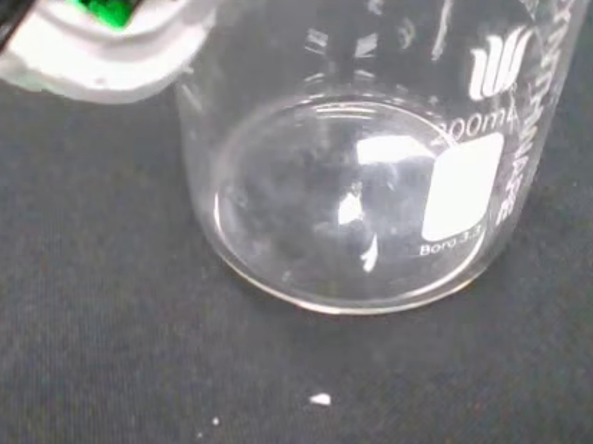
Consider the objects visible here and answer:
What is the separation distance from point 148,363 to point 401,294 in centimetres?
4.5

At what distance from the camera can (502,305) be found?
0.517 feet

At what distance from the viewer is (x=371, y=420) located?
0.138 m

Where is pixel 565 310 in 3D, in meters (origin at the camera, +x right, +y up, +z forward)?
(0.047, -0.016, 0.157)

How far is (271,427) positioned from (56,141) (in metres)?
0.090

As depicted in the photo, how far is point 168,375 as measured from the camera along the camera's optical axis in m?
0.144

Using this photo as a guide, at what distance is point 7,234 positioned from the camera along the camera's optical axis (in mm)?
169

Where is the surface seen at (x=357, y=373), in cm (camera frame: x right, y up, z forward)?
(1.0, -2.5, 14.5)

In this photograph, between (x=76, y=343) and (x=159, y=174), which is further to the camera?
(x=159, y=174)

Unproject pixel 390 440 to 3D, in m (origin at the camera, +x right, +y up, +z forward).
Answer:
(0.015, -0.034, 0.136)

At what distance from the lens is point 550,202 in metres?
0.179

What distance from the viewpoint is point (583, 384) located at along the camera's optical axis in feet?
0.475

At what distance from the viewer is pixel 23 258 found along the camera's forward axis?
16.4 cm

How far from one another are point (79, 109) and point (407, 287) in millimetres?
93

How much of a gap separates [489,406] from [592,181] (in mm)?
65

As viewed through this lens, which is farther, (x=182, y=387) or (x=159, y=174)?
(x=159, y=174)

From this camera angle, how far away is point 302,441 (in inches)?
5.31

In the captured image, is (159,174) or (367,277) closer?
(367,277)

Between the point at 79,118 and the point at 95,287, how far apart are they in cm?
5.5

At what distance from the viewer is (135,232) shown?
0.559ft
